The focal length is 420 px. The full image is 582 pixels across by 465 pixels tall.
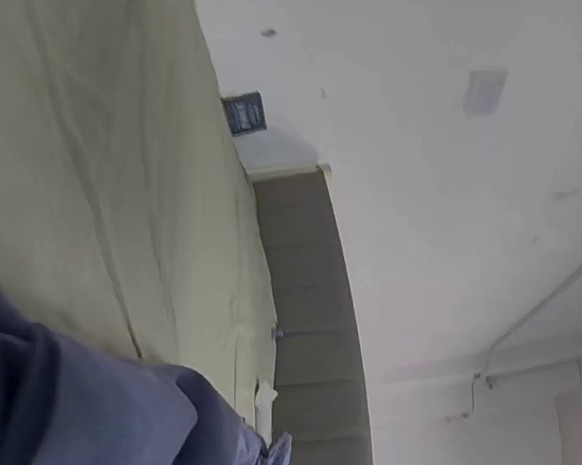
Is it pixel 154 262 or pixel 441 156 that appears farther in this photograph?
pixel 441 156

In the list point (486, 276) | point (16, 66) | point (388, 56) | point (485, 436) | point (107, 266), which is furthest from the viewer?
point (485, 436)

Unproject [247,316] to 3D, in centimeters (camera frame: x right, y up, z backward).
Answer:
(-8.9, -18.0, -87.8)

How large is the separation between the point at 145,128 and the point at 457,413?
4.650 m

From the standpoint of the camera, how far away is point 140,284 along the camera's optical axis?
242 millimetres

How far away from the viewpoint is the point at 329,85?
54.25 inches

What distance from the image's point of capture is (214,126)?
799mm

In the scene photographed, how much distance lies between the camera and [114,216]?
0.692 ft

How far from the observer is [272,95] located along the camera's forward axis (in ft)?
4.516

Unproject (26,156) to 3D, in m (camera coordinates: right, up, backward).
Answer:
(-0.094, 0.031, -0.129)

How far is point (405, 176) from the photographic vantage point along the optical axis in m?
1.849

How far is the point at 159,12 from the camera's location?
1.394 feet

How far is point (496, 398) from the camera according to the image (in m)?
4.144

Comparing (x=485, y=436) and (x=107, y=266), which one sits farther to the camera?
(x=485, y=436)

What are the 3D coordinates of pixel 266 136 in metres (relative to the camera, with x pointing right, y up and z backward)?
(-0.080, 0.354, -1.529)

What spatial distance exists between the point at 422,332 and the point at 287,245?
2.723 metres

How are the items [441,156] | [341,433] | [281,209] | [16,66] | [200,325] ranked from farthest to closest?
[441,156]
[281,209]
[341,433]
[200,325]
[16,66]

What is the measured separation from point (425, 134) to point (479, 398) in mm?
3625

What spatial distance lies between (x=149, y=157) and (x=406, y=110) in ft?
4.586

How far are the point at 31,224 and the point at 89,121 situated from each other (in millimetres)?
85

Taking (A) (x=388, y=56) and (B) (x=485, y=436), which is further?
(B) (x=485, y=436)

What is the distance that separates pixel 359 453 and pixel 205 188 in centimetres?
89.4

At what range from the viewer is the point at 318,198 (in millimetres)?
1536
